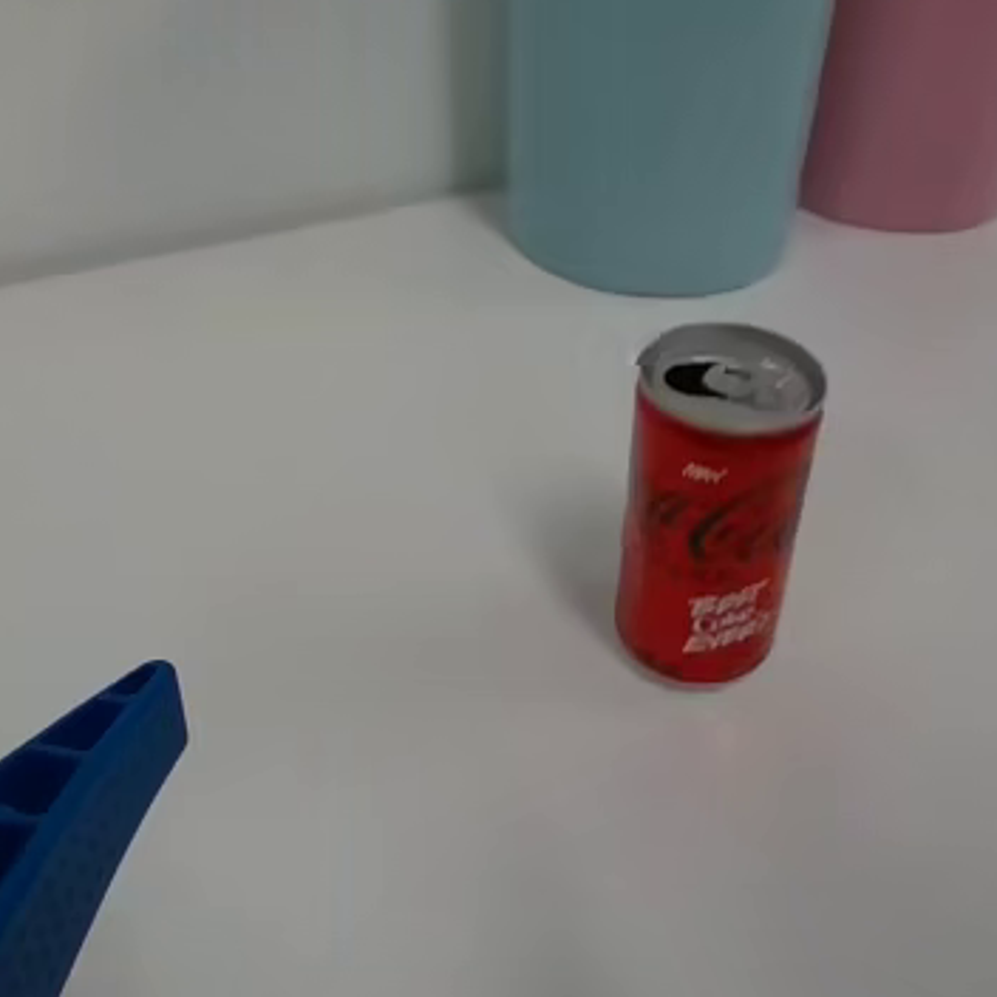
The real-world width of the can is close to 0.050m.
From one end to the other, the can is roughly 0.109m.
